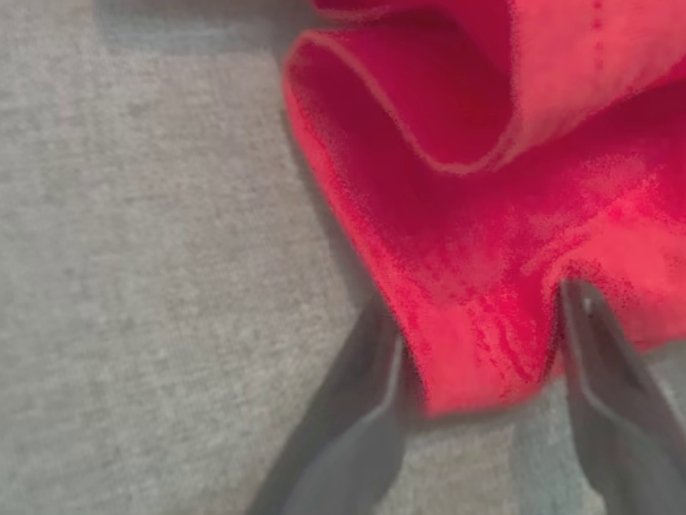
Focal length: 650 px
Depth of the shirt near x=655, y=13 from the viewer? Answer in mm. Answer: About 86 millimeters.
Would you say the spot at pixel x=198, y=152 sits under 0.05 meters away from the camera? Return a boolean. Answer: False
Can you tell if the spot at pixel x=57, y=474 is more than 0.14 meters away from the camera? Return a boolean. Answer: False
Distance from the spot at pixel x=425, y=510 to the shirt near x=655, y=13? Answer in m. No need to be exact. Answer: About 0.08 meters.
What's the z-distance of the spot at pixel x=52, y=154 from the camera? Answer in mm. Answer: About 104 millimeters.
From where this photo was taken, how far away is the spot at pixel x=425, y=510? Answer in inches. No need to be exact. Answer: About 4 inches.
